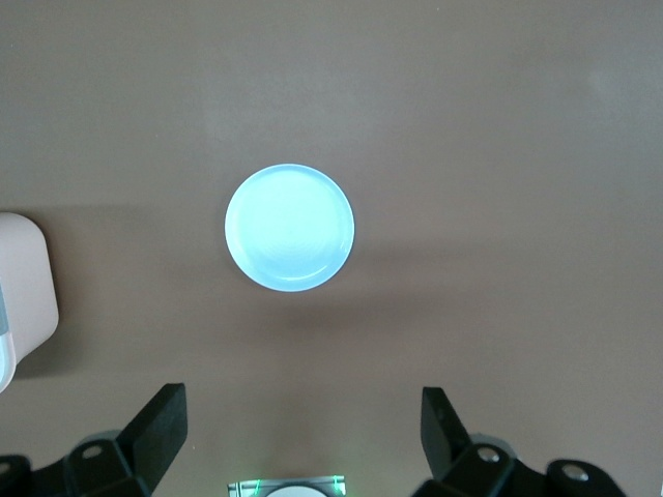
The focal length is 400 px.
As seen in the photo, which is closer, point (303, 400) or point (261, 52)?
point (261, 52)

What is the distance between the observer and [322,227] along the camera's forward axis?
59.3 centimetres

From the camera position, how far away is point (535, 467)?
27.29 inches

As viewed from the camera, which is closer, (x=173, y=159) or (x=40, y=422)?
(x=173, y=159)

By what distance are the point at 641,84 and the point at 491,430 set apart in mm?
584

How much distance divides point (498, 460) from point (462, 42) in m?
0.585

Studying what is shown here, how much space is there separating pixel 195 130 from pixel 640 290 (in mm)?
731

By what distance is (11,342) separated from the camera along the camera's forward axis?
466 millimetres

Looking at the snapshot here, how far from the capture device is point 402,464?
26.74 inches

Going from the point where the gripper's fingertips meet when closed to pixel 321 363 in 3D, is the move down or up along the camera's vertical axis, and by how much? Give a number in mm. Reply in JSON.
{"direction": "down", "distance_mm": 121}

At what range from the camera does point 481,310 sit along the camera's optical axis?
63.2cm

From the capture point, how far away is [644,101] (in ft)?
1.911

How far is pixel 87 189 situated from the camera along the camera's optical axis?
56.9 cm

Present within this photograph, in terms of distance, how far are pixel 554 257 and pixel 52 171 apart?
755 mm

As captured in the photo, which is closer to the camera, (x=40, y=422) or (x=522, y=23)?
(x=522, y=23)

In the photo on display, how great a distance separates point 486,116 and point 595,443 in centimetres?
59.0

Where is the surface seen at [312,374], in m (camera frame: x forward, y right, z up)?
(0.639, -0.035, -0.198)

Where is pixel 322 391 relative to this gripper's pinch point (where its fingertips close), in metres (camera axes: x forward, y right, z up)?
(0.482, -0.007, -0.169)

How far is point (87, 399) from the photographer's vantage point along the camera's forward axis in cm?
62.9

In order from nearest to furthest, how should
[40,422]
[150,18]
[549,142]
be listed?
[150,18], [549,142], [40,422]

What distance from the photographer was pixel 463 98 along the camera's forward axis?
1.869 feet

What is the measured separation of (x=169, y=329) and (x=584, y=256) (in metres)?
0.656

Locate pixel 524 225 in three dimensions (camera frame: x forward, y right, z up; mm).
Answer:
(609, 291, 38)

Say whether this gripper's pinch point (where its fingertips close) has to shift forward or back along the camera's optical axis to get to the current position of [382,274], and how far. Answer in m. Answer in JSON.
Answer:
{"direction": "forward", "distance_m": 0.450}

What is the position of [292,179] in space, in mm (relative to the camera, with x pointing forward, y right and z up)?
(577, -59, 102)

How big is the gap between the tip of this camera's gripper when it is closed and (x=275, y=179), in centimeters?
44.9

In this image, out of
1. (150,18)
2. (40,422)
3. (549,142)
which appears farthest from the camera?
(40,422)
